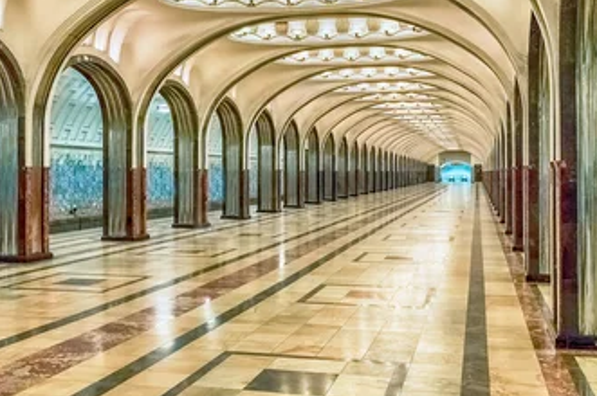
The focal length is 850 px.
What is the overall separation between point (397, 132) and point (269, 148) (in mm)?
33585

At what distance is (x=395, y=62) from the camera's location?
23.5 meters

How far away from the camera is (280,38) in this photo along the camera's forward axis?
65.4 ft

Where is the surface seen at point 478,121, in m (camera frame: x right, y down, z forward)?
(8.48, -3.66, 41.14)

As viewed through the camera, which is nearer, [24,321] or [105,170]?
[24,321]

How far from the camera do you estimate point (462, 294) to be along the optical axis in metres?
10.2

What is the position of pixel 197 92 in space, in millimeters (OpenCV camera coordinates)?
(-2627, -2746, 21960)

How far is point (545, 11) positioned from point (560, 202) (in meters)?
1.86

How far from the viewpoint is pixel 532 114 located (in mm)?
12021

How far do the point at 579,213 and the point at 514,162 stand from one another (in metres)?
8.73

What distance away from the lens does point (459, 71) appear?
918 inches

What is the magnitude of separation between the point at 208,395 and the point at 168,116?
70.8 feet

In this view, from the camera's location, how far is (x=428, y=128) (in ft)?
194

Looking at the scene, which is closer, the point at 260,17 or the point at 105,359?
the point at 105,359

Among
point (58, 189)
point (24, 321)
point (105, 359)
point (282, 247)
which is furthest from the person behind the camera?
point (58, 189)

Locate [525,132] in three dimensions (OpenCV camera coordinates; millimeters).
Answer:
(3210, -949, 12438)

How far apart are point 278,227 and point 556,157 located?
45.4 feet

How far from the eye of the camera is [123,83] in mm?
17223

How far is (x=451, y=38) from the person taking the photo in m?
16.9

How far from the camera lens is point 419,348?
7215 mm

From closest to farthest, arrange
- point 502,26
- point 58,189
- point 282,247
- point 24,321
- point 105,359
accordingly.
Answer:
point 105,359 → point 24,321 → point 502,26 → point 282,247 → point 58,189

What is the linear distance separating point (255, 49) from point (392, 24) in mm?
4029

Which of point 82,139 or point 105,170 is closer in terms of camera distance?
point 105,170
